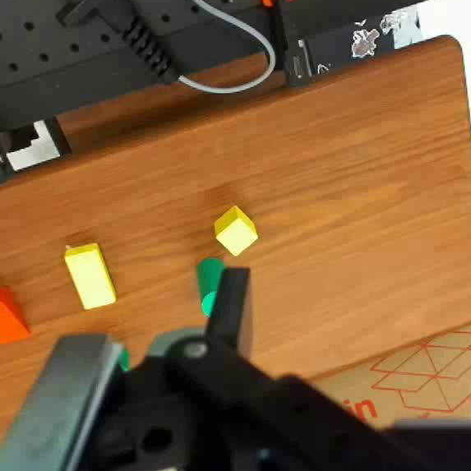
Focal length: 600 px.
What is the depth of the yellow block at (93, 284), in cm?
58.1
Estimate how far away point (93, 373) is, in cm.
10.1
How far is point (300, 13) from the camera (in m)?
0.508
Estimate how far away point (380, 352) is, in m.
0.700
